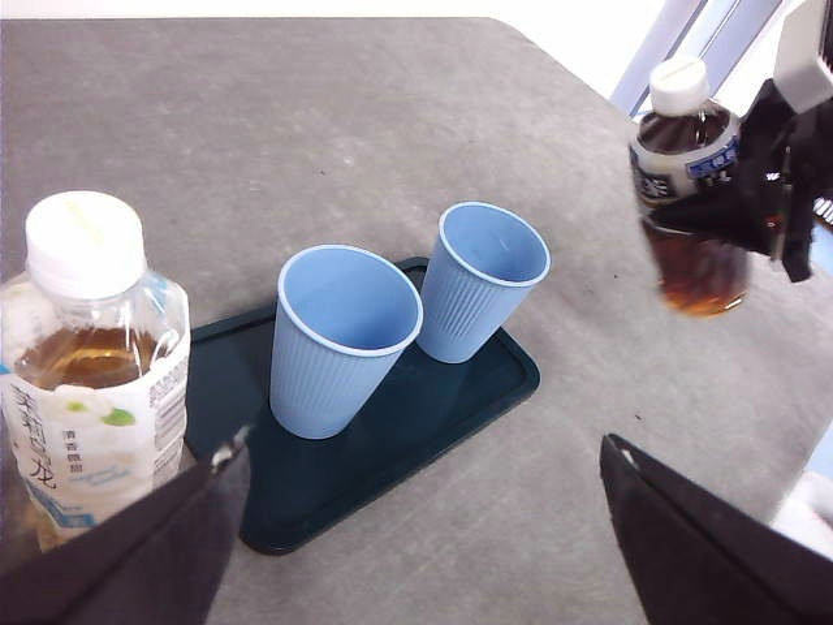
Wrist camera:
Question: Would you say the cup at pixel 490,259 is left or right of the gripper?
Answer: right

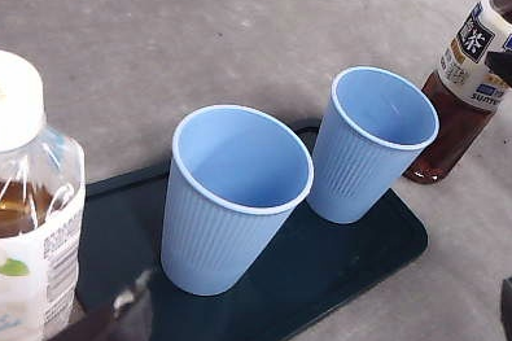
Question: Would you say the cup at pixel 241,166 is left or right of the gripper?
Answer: left

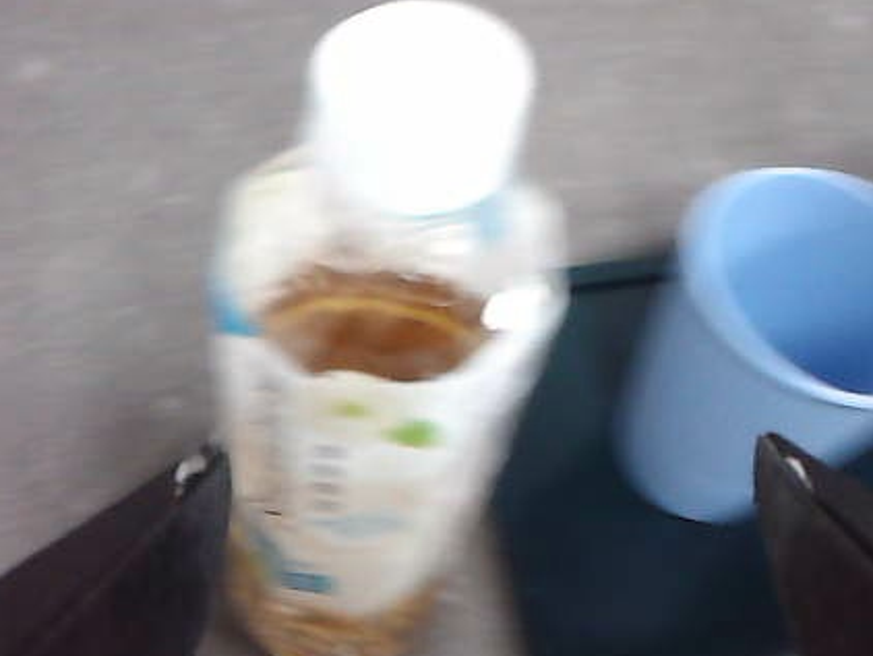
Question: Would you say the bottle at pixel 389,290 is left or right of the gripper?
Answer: left

